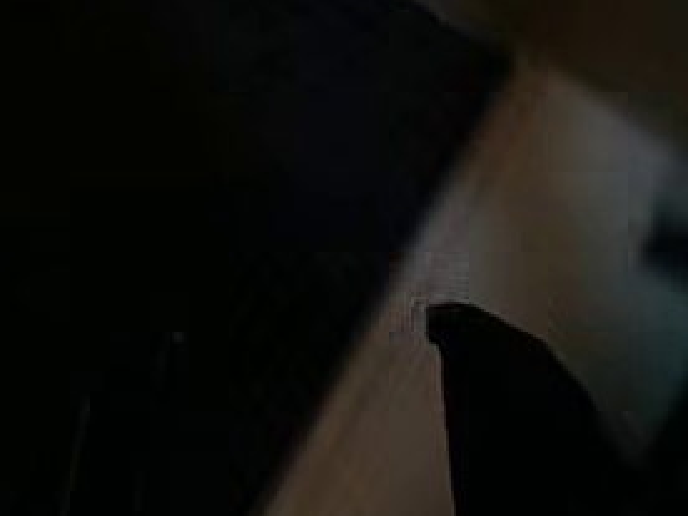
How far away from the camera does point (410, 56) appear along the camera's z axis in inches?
27.41

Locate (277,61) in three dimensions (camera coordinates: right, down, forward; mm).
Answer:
(-44, -131, 662)

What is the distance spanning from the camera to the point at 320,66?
67.5 cm

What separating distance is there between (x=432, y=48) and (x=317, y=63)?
3.30 inches

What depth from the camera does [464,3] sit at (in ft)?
2.047

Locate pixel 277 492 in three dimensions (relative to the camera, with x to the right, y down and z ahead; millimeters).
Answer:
(-50, 172, 758)

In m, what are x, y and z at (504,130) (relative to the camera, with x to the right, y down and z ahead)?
(0.113, -0.092, 0.738)

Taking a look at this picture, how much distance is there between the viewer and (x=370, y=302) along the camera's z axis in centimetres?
74.1

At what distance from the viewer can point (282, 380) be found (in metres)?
0.735

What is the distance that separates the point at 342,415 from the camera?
2.487ft

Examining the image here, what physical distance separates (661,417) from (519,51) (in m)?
0.327

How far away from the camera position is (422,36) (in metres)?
0.695

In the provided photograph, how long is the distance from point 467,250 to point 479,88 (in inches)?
4.70

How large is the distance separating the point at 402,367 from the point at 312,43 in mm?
252

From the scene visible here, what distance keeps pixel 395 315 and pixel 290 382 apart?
0.091 metres

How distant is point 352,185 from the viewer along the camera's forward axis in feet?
2.331

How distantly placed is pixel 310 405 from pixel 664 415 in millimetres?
295

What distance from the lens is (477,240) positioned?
0.757m
